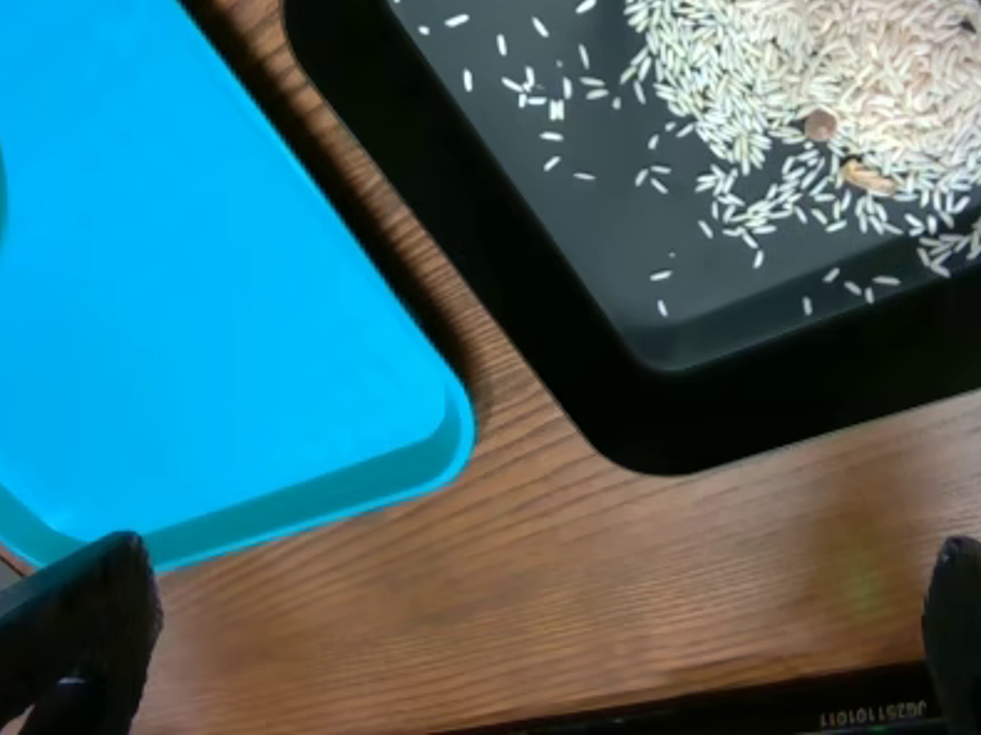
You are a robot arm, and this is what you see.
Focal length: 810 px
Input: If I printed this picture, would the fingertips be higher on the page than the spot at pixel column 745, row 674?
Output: Yes.
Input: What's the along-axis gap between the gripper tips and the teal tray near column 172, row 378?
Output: 220 mm.
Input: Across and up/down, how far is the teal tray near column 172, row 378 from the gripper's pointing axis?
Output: 156 mm to the left, 107 mm down.
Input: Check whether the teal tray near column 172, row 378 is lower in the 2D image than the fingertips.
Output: No.
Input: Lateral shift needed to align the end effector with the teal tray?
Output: 156 mm to the left.
